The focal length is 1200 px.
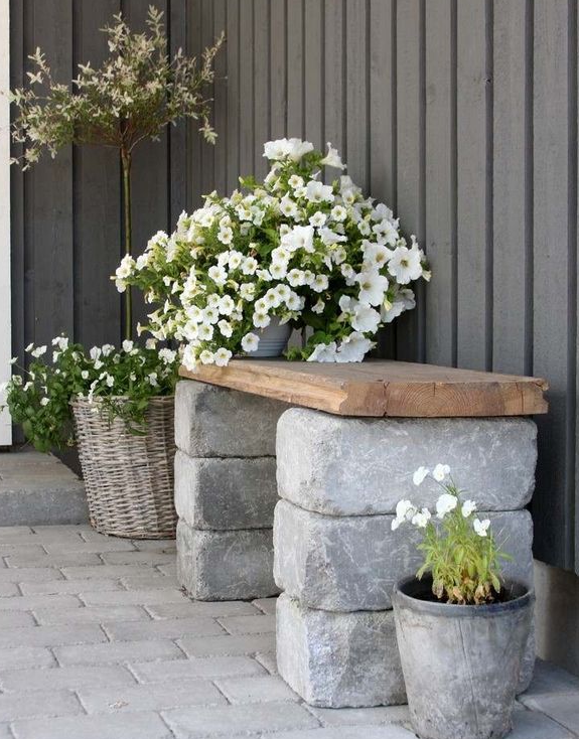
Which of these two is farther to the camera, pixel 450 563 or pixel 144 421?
pixel 144 421

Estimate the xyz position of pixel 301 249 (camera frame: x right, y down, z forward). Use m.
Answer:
(0.03, -0.34, 3.37)

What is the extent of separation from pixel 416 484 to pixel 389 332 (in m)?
1.13

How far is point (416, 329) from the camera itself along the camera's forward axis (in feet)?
11.6

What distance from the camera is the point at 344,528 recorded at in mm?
2679

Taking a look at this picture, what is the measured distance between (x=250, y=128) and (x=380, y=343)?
5.23 ft

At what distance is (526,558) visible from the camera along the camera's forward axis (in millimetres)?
2780

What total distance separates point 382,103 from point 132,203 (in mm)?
2466

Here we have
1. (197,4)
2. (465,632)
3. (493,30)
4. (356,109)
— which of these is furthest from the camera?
(197,4)

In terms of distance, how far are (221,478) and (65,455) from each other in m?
2.58

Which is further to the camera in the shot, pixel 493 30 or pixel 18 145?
pixel 18 145

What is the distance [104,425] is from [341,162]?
4.64 ft

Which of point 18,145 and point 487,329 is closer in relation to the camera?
point 487,329

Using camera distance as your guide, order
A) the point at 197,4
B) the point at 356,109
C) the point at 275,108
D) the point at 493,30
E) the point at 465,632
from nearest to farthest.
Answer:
1. the point at 465,632
2. the point at 493,30
3. the point at 356,109
4. the point at 275,108
5. the point at 197,4

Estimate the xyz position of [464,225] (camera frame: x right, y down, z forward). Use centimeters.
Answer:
(47, -39, 323)

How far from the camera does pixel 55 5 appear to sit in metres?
5.76

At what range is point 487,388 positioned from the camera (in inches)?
105

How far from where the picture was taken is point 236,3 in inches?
202

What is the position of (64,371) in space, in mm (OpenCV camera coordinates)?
(-886, 6, 4714)

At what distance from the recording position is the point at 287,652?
2.87 meters

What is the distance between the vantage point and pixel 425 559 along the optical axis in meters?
2.72

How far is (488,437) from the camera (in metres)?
2.73

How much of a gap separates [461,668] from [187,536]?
149cm
